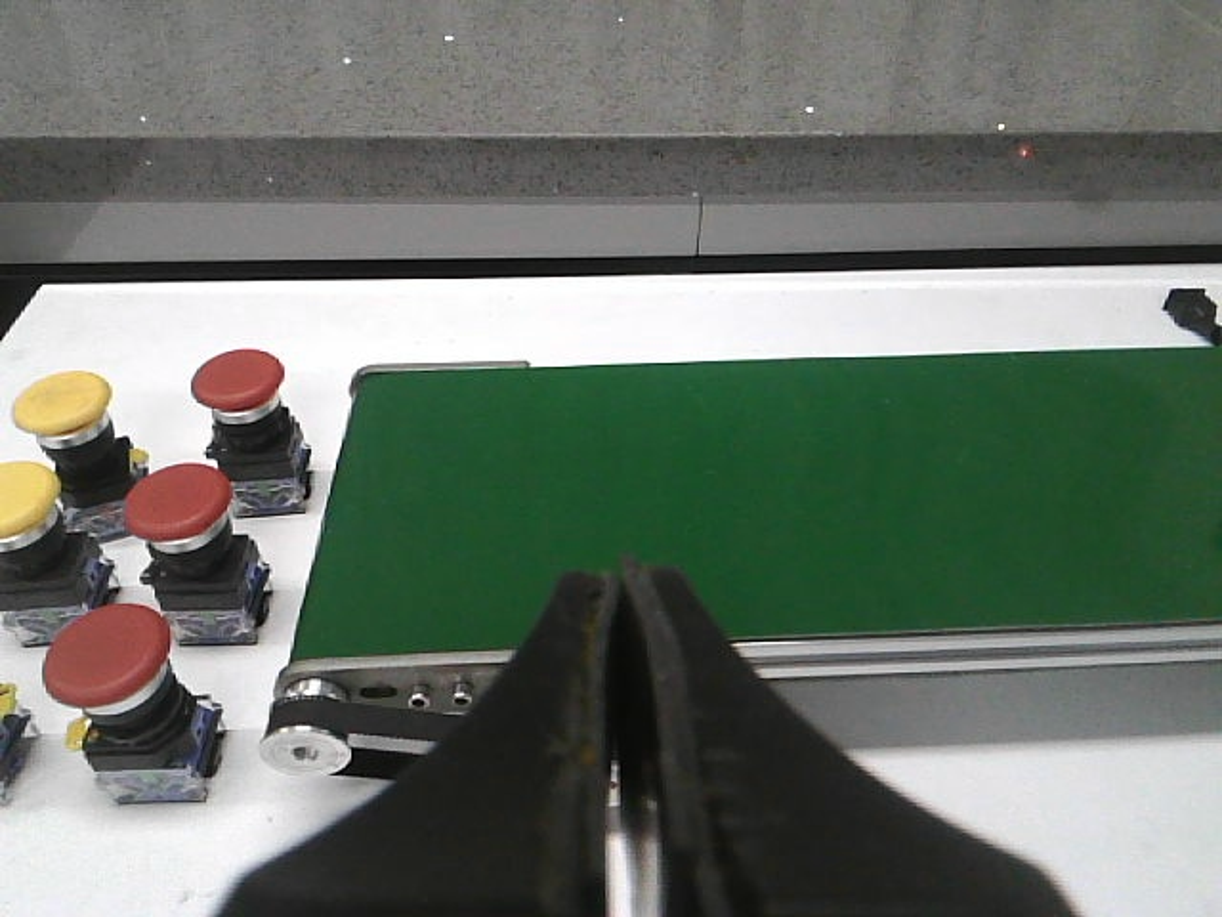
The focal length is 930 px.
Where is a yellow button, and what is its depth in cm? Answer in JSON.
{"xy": [65, 402], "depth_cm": 39.2}
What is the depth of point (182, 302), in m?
0.58
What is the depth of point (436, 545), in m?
0.34
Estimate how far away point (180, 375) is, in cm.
52.4
